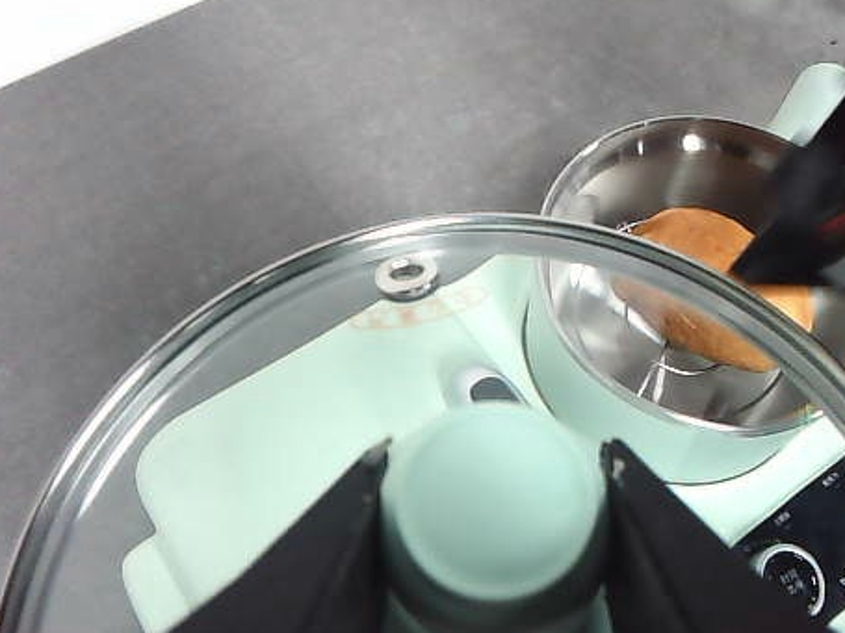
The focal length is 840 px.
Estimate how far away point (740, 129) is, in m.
0.41
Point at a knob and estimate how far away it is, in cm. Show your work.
Position in the image: (784, 565)
Endpoints: (764, 548), (824, 595)
Apparent size = √((824 − 764)² + (595 − 548)²) = 76 px
Real size ≈ 3.3 cm
Depth = focal length × real size ÷ apparent size = 840 × 3.3 ÷ 76 = 36.5 cm
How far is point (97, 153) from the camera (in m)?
0.55
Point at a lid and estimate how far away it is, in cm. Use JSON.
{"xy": [483, 570], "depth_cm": 10.2}
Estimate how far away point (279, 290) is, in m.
0.17
